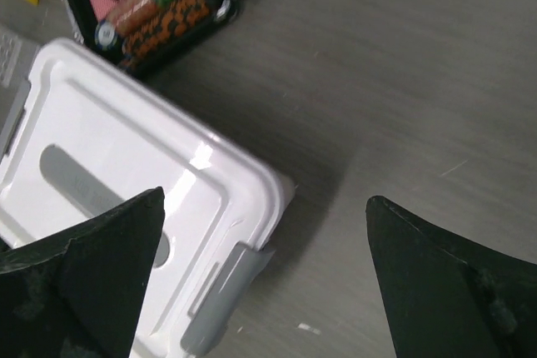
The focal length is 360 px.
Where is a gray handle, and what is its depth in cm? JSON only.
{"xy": [246, 262], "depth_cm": 27.5}
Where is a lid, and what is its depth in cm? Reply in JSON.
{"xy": [101, 141], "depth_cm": 32.5}
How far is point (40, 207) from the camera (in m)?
0.350
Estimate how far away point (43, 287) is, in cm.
7.1
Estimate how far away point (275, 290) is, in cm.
43.0
